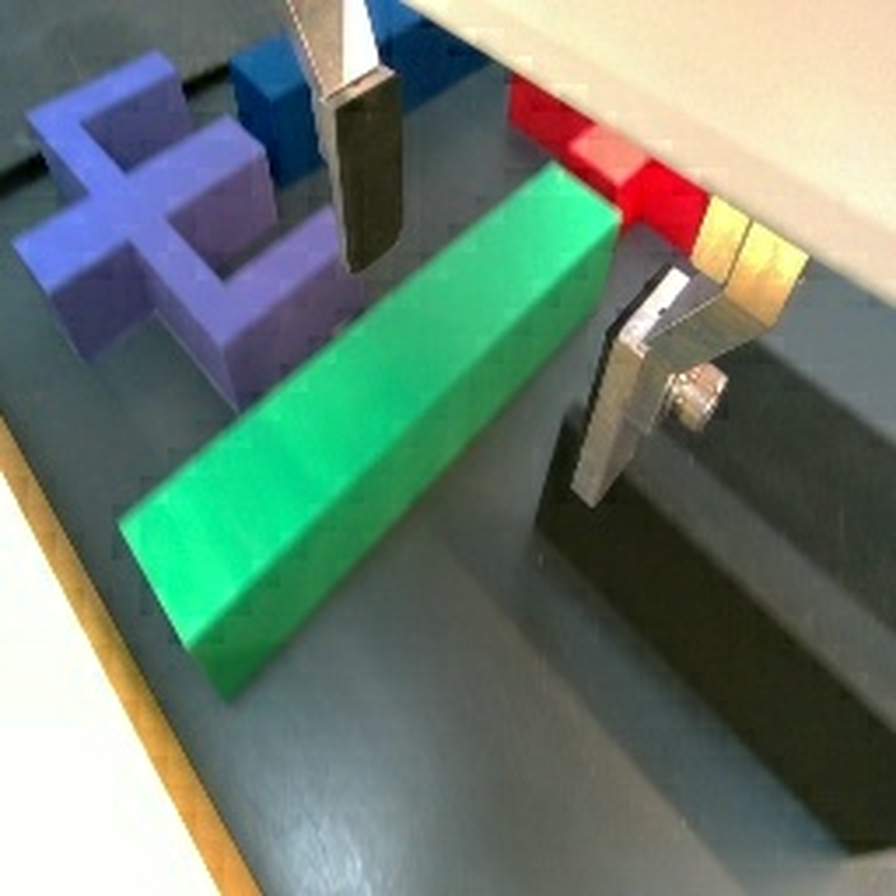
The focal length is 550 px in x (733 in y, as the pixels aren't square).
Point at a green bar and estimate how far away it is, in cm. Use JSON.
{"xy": [239, 547], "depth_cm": 15.1}
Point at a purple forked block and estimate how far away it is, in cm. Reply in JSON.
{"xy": [162, 208], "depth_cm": 22.3}
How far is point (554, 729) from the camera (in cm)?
16.9
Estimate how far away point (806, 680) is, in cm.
13.9
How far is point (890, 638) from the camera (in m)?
0.180
